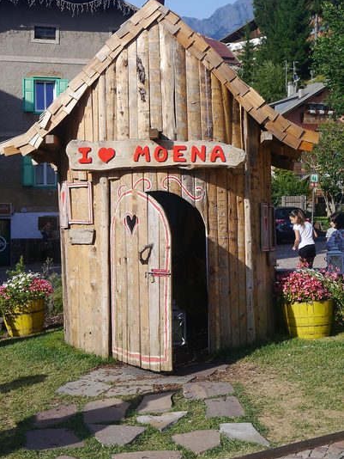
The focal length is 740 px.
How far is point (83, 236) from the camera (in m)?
7.726
